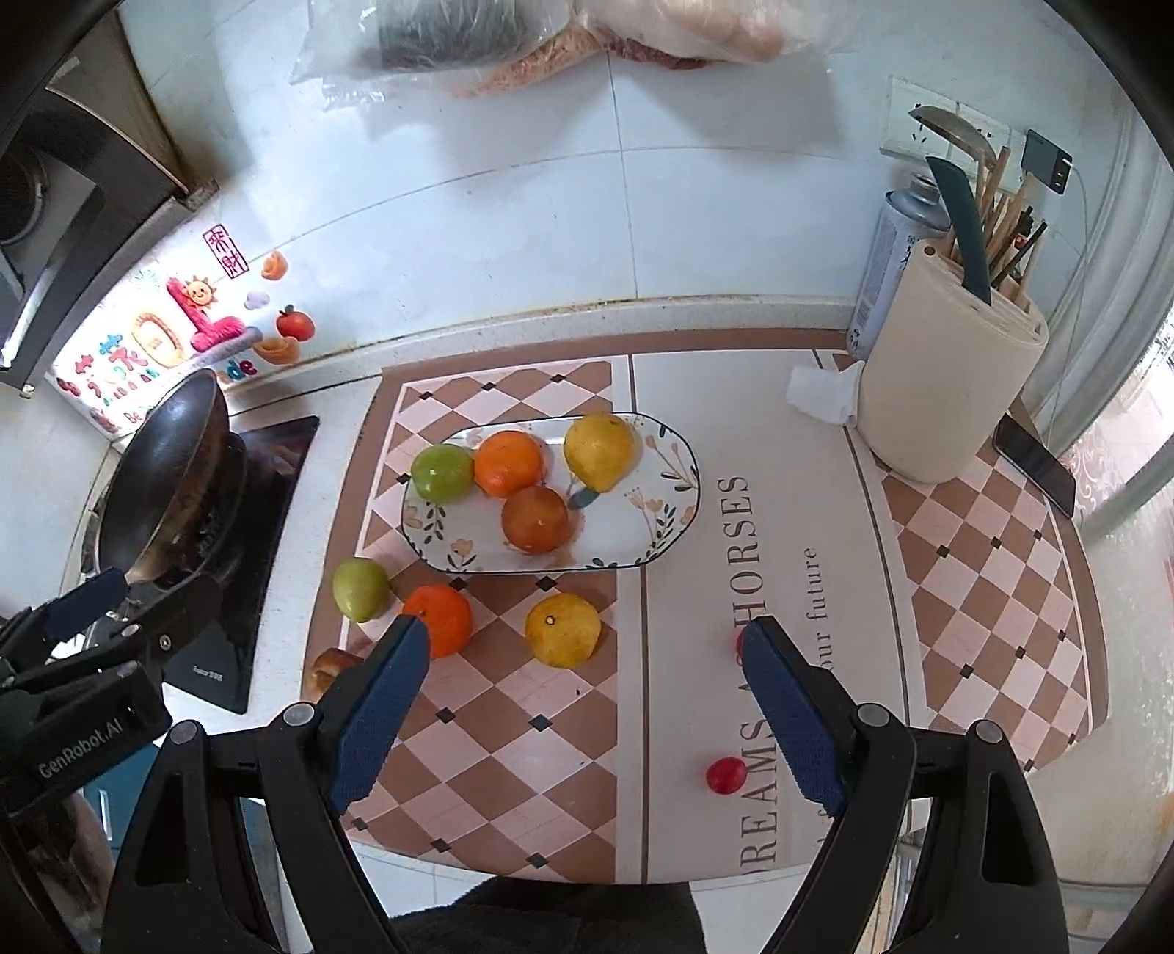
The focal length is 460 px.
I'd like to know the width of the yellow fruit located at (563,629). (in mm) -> 56 millimetres
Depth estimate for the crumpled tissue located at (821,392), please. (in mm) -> 431 millimetres
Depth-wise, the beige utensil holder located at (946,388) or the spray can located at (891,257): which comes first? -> The beige utensil holder
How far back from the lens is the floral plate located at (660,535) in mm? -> 376 millimetres
